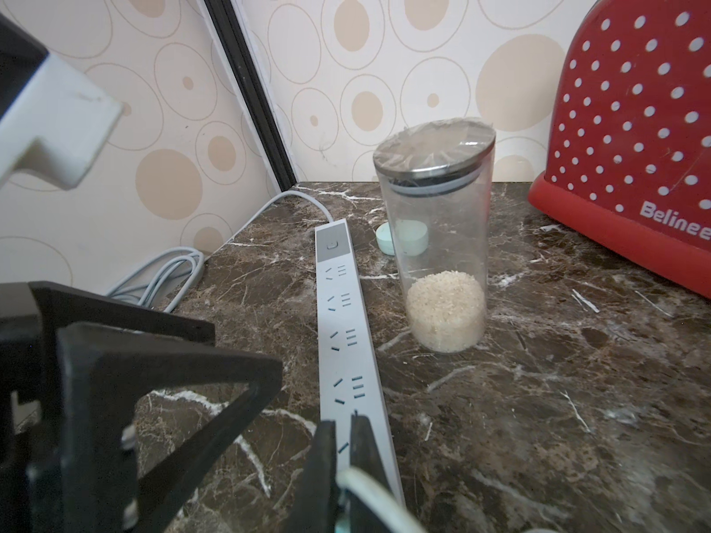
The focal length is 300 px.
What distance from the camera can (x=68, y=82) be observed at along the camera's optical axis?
83mm

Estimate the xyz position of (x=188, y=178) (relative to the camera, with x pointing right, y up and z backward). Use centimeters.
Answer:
(-28.6, 13.9, -49.6)

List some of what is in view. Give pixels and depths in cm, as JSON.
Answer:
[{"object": "white power strip", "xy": [340, 332], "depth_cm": 25.1}]

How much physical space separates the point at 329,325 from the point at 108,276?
0.373 metres

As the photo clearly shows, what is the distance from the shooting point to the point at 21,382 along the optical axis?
0.082 meters

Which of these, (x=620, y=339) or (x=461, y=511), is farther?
(x=620, y=339)

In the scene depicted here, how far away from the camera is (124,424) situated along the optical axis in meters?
0.074

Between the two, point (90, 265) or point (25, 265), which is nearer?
point (25, 265)

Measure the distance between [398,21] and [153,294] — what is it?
0.517 metres

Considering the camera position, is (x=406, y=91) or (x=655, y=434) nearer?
(x=655, y=434)

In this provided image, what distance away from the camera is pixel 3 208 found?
323mm

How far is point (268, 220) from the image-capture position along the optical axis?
516 mm

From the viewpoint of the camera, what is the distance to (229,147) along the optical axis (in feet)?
1.821

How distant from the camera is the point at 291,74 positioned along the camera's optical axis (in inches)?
20.57

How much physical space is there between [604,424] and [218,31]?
0.675 meters

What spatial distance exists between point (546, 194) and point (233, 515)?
0.380m

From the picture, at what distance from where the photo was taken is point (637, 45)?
0.685 ft

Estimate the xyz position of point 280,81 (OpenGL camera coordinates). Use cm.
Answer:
(-13.8, 31.7, -53.9)
